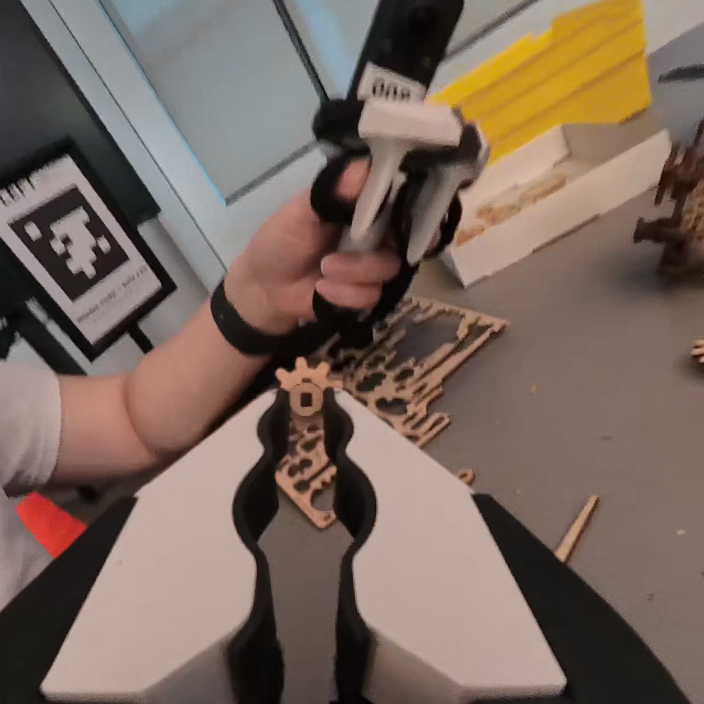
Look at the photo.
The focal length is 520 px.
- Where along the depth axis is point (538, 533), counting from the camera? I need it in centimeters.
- about 21.1 centimeters
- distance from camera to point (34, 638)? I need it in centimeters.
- about 6.1 centimeters
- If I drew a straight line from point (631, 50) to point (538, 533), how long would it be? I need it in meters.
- about 0.532 meters
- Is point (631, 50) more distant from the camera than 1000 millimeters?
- no
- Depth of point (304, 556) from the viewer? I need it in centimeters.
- about 26.5 centimeters
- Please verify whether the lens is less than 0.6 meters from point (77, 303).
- no
